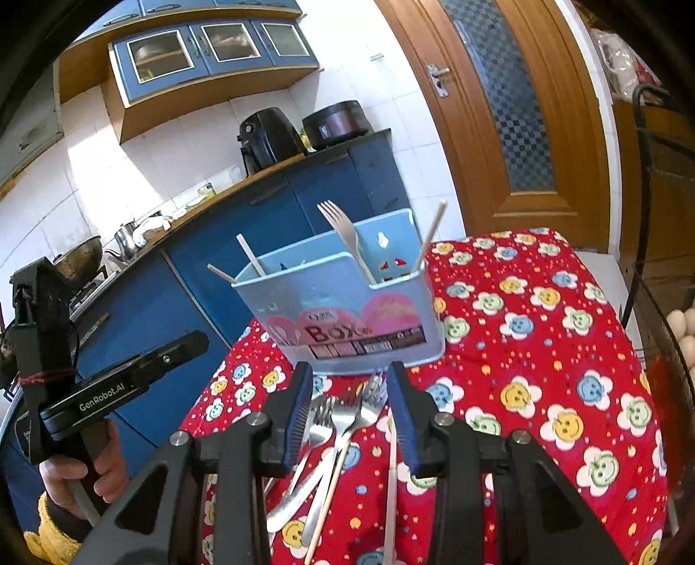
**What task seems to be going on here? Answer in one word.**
Sorting

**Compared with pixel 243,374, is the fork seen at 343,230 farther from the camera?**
no

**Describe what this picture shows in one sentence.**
In a kitchen with blue cabinets, a gripper reaches over a table with a red floral cloth, where a pile of forks, spoons and sticks lies in front of a light blue plastic box, while a hand at the left holds another device.

